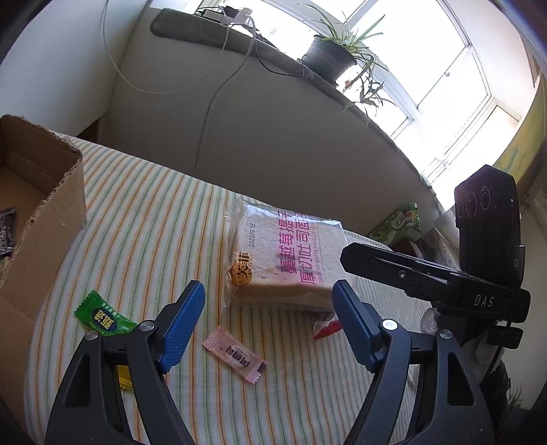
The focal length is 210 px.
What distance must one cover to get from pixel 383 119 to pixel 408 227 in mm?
980

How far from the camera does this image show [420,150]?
1480mm

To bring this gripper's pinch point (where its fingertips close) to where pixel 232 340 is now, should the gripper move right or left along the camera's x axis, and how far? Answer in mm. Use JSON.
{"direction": "left", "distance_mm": 27}

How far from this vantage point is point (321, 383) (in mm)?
149

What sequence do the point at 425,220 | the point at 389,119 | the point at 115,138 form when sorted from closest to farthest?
the point at 115,138 < the point at 425,220 < the point at 389,119

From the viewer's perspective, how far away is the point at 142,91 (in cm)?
38.0

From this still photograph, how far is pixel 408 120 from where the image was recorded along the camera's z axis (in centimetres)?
125.3

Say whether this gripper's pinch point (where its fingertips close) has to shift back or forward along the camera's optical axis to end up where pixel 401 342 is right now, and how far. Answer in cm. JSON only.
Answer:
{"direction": "back", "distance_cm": 7.2}

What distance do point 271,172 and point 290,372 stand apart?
1.820 feet

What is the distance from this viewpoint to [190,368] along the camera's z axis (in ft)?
0.360

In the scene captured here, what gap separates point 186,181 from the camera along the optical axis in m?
0.217

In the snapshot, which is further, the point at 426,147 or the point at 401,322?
the point at 426,147

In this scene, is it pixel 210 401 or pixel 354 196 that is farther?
pixel 354 196

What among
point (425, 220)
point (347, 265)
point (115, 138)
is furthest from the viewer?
point (425, 220)

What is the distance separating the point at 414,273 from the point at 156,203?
206mm

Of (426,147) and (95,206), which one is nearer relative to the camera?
(95,206)

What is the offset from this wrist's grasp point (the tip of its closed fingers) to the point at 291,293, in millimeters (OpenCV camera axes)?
(16, 14, 20)

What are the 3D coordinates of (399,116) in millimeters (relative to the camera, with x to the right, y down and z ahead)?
(1025, -869, 1252)

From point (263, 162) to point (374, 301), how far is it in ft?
1.536

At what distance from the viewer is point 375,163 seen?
64.8cm

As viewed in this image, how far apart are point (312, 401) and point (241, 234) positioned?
15.7cm

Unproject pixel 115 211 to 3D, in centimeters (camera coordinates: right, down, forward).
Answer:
(-13.3, -1.4, 14.7)

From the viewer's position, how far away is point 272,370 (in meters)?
0.138

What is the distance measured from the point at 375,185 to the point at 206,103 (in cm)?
64.6

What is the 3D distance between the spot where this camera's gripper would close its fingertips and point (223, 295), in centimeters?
5.1

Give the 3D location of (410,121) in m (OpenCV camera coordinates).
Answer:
(1.129, -0.846, 1.243)

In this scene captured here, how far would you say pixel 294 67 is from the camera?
15.67 inches
